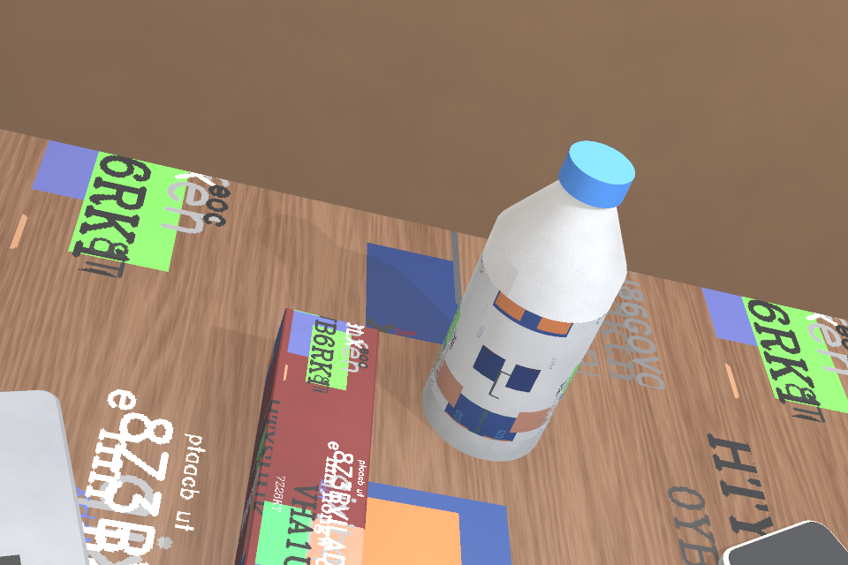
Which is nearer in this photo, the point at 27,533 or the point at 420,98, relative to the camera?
the point at 27,533

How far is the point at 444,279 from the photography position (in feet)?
2.272

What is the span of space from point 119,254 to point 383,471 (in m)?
0.180

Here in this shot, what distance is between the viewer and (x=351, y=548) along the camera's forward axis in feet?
1.575

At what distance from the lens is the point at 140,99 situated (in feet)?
2.367

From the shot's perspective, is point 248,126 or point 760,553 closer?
point 760,553

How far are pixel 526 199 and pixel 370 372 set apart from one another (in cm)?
10.5

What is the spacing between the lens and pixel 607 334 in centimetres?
69.9

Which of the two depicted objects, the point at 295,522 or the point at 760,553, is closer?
the point at 295,522

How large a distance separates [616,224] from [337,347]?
0.138m

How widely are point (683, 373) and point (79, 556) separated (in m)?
0.359

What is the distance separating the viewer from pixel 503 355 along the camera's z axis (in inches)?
21.85

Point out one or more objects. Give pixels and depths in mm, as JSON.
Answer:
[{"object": "bottle", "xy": [532, 309], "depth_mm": 536}]

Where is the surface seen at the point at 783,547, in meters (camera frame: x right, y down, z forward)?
(0.175, 0.129, 0.597)

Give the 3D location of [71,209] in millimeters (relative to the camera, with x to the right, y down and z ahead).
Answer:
(-185, -38, 643)

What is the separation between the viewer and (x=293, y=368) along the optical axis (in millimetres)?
544

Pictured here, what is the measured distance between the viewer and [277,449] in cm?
50.6

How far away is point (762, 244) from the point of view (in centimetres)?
80.5
